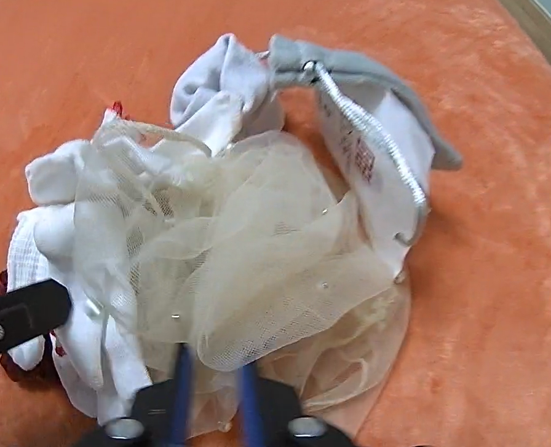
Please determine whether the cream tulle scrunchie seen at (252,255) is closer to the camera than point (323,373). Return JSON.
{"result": true}
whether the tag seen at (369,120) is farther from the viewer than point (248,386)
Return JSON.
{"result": true}
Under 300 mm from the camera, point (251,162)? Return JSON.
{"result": true}
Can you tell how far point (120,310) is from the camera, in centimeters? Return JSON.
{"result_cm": 12.0}
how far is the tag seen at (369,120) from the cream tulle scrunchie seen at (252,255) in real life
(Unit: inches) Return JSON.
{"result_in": 2.2}
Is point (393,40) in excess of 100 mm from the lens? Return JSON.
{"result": true}
